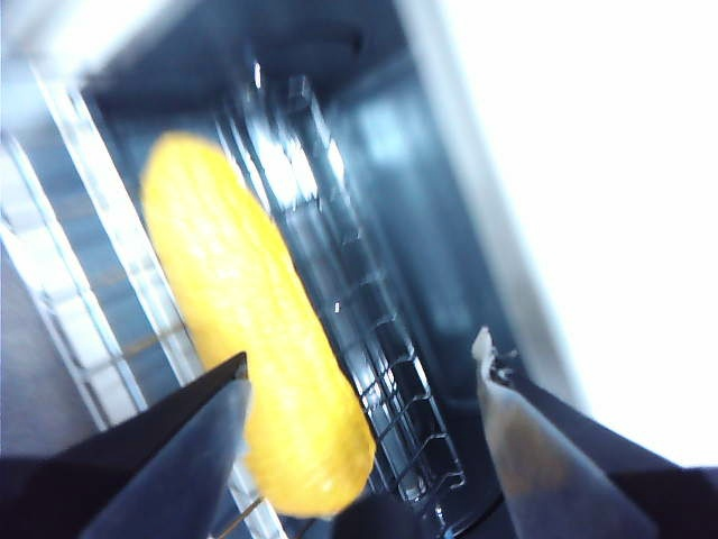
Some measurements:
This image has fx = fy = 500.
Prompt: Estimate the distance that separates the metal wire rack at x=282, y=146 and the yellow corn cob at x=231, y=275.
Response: Around 13.7 centimeters

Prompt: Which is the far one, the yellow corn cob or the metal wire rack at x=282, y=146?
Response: The metal wire rack

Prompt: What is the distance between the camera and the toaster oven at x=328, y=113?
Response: Around 32.2 centimeters

